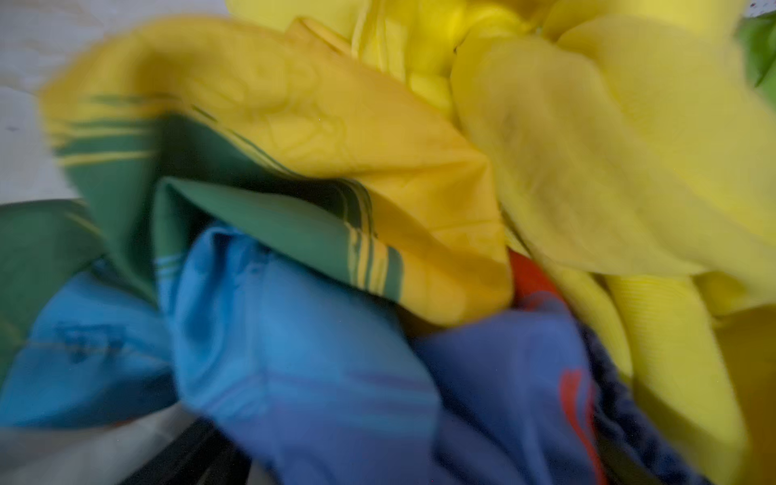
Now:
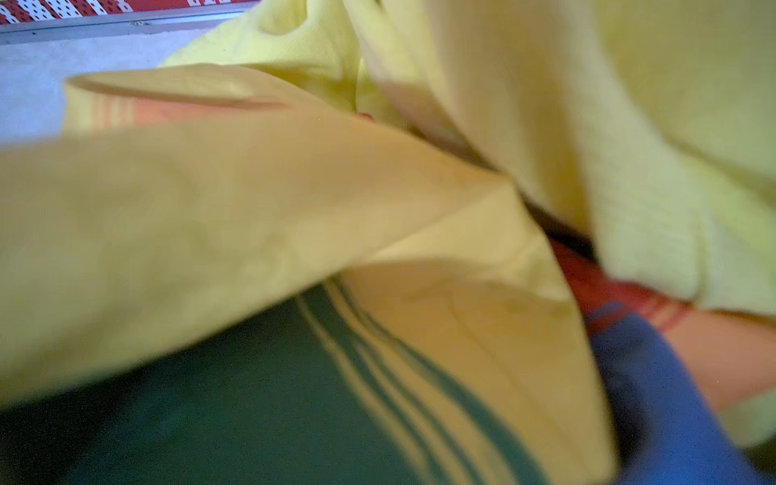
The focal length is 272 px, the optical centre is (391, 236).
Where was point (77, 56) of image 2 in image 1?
out of view
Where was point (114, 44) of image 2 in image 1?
out of view
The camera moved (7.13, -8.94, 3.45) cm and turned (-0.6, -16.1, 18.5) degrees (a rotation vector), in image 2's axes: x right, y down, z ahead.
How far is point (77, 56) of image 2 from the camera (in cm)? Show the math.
Match in image 1: out of view, so can't triangulate
Depth by eye ≈ 25.6 cm
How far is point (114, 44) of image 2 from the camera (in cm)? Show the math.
Match in image 1: out of view, so can't triangulate
Depth by eye ≈ 25.5 cm
